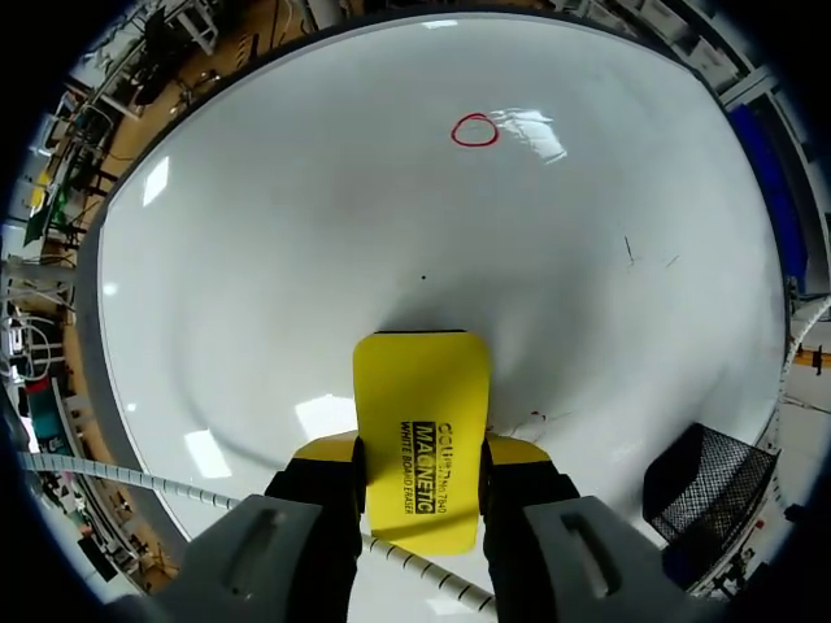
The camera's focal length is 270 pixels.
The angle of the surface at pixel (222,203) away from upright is 90 deg.
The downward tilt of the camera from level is 88 deg.
